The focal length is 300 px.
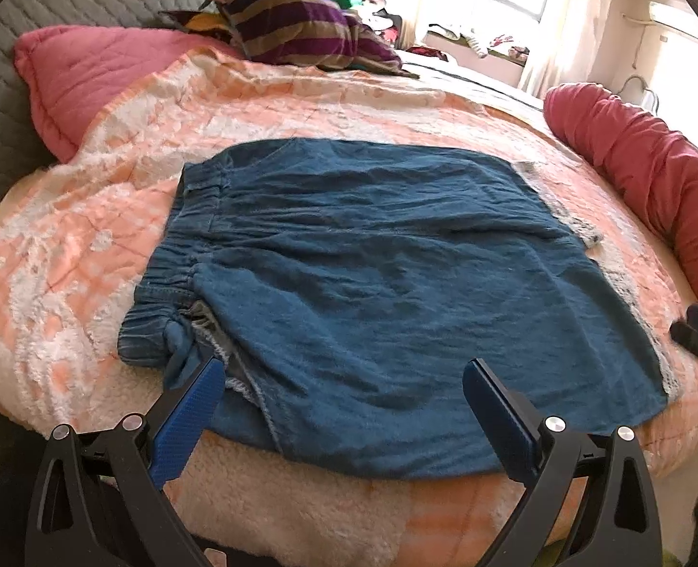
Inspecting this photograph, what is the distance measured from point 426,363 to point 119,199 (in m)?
0.31

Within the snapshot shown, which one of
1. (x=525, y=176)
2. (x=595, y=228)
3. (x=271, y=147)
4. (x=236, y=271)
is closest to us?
(x=236, y=271)

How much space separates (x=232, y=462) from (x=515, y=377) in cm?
17.0

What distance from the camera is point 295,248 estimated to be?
0.645 feet

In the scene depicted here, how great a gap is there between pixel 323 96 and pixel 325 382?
1.642ft

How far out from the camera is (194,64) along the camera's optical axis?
1.210 feet

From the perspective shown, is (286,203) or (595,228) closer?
(286,203)

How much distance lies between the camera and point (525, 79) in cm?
195.0

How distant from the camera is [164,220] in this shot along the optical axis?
0.697 feet

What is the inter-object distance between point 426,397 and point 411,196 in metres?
0.20

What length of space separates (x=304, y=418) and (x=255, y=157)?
25.2 centimetres

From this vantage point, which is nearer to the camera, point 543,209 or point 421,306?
point 421,306

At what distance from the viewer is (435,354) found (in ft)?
0.55

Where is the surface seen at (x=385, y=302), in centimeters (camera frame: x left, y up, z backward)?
(-2.3, -1.2, -18.5)

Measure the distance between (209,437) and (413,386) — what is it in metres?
0.11

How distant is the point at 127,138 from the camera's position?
0.929 feet

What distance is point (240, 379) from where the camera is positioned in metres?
0.12

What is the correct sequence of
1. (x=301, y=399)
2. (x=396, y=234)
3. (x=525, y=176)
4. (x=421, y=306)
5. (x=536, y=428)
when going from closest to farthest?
(x=536, y=428) < (x=301, y=399) < (x=421, y=306) < (x=396, y=234) < (x=525, y=176)

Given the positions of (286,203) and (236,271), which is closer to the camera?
(236,271)

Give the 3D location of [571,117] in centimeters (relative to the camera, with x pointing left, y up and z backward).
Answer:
(-66.7, 49.0, -58.5)

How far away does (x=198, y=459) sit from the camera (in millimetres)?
114

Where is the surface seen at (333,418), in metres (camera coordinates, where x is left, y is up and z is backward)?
(0.007, -0.061, -0.124)

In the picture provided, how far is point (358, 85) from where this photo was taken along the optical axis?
0.48 metres
